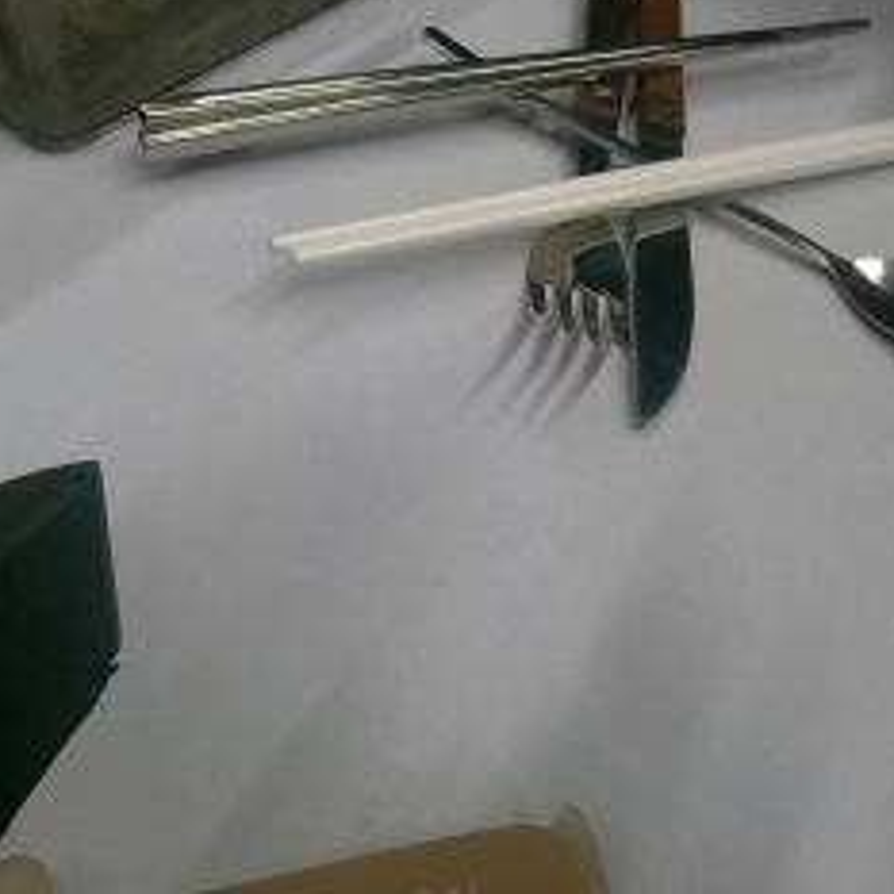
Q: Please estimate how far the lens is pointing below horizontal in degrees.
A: 53°
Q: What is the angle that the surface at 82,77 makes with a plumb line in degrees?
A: 1°
